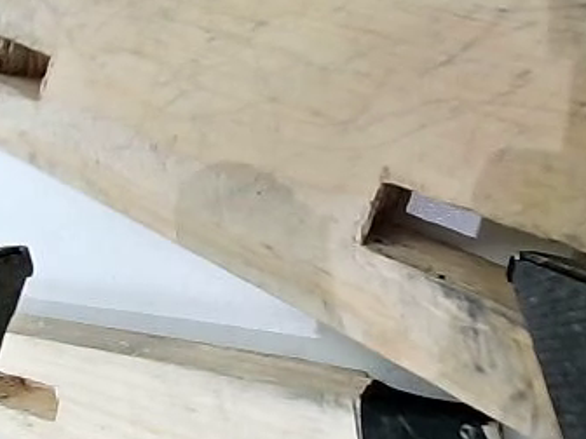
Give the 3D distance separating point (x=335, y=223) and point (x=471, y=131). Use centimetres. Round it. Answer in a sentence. The distance of point (x=335, y=223) from point (x=471, y=131) is about 3 centimetres.
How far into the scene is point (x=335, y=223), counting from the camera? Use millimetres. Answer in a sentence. Relative to the camera, point (x=335, y=223) sits at a depth of 115 millimetres.
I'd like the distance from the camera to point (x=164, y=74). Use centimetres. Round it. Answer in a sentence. The estimated depth of point (x=164, y=74) from the camera is 13 centimetres.
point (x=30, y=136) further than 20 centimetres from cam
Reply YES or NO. NO.
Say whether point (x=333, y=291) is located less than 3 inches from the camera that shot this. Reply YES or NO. NO.
